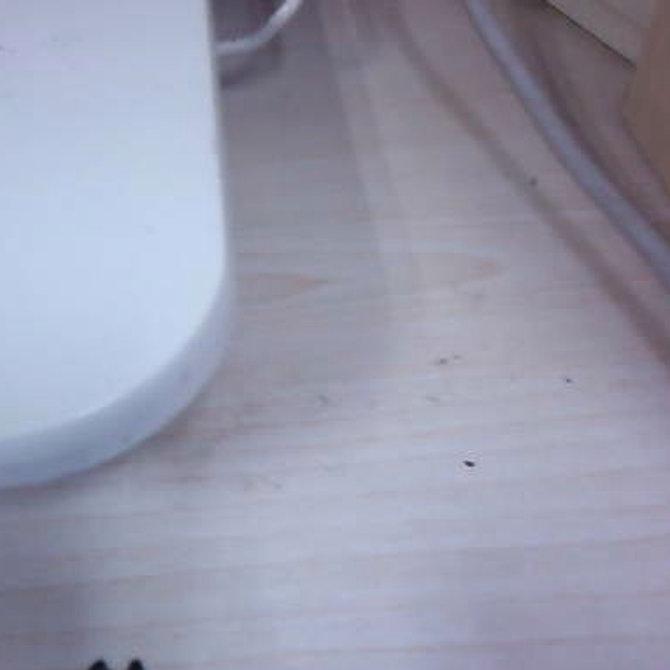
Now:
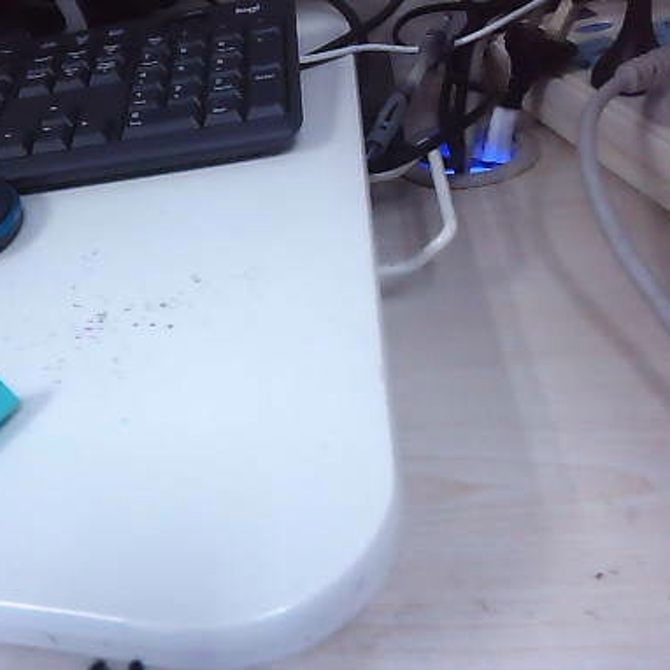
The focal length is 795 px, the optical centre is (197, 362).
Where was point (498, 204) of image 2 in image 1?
out of view
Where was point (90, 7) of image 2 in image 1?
out of view
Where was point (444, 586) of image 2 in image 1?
[285, 384]
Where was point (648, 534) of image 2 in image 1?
[492, 316]
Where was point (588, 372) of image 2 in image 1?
[439, 157]
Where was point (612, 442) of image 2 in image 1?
[461, 227]
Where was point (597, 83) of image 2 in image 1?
out of view
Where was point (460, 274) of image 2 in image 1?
[309, 58]
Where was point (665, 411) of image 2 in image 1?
[514, 192]
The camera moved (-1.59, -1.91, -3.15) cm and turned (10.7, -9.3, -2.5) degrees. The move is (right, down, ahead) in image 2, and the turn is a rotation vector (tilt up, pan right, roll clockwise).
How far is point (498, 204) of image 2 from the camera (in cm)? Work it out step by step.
In image 1: out of view, so can't triangulate
Depth ≈ 40.3 cm
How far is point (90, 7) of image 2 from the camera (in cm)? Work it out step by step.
In image 1: out of view, so can't triangulate
Depth ≈ 52.3 cm
